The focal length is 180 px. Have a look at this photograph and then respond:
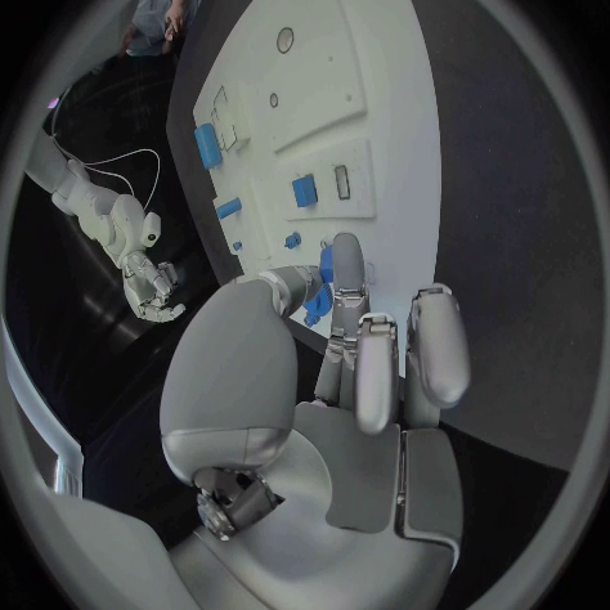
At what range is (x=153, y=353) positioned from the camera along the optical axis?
3.397ft

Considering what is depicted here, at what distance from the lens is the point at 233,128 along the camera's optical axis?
16.4 cm

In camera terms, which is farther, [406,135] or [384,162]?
[384,162]

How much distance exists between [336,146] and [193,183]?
0.482 metres

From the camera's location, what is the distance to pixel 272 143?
6.16 inches

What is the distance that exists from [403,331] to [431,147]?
0.462 feet

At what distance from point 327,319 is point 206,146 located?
298mm

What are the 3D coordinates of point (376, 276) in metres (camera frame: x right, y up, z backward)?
(0.070, 0.023, -0.163)

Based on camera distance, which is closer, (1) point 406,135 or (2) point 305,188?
(1) point 406,135

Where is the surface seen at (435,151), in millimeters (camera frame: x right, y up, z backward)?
(85, 81, -78)

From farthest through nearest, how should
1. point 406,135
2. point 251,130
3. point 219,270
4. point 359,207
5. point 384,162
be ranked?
point 219,270 > point 251,130 > point 359,207 > point 384,162 > point 406,135

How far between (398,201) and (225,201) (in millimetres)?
281

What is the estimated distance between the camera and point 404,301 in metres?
0.153

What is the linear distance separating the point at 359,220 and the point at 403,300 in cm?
7.4

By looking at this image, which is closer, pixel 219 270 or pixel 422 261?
pixel 422 261

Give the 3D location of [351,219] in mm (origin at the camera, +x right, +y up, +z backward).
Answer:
(43, 64, -152)

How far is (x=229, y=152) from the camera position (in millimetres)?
220

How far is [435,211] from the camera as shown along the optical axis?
0.098 metres

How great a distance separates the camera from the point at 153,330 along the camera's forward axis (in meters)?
1.031

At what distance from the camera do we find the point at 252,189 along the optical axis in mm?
227

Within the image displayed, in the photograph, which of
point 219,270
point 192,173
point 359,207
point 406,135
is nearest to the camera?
point 406,135

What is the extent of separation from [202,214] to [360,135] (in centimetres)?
50.8

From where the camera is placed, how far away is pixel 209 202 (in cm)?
37.9
